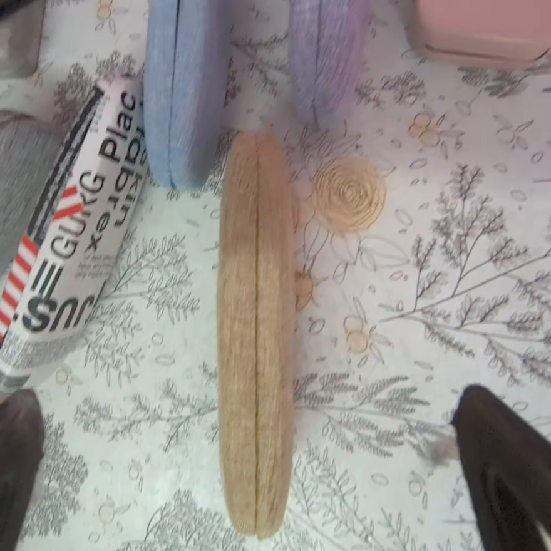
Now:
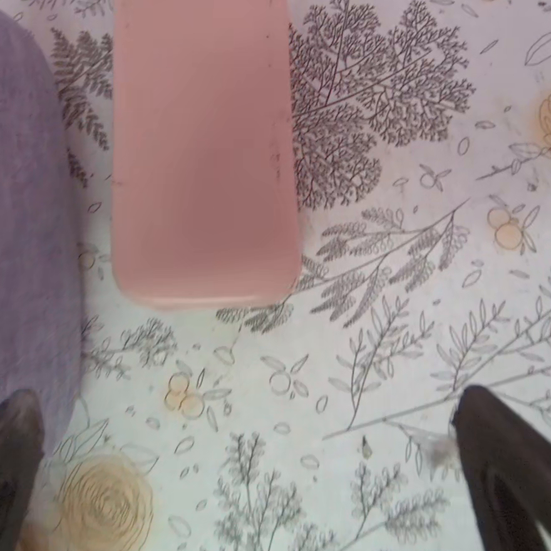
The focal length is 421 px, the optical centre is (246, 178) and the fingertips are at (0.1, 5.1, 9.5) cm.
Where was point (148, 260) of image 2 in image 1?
[445, 0]
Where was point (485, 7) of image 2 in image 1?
out of view
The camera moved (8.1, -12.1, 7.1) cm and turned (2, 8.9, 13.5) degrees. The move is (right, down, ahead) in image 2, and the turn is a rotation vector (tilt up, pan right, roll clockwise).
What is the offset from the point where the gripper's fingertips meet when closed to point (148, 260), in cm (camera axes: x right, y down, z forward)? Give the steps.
In image 1: (445, 0)
Lens distortion: small, but non-square pixels can throw off triangulation
Estimated depth ≈ 15.0 cm
Right of the camera ≈ -3.5 cm
Down from the camera ≈ 2.7 cm
From the fingertips = (right, down, depth) - fingertips = (-3.5, 2.7, 15.0) - (0.1, 5.1, 9.5) = (-3.6, -2.4, 5.5) cm
Between the fingers? no
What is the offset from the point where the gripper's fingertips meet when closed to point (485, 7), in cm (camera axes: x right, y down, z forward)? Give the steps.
In image 1: out of view, so can't triangulate
Estimated depth ≈ 19.8 cm
Right of the camera ≈ 11.3 cm
Down from the camera ≈ -7.5 cm
From the fingertips = (right, down, depth) - fingertips = (11.3, -7.5, 19.8) - (0.1, 5.1, 9.5) = (11.2, -12.6, 10.3) cm
Between the fingers? no
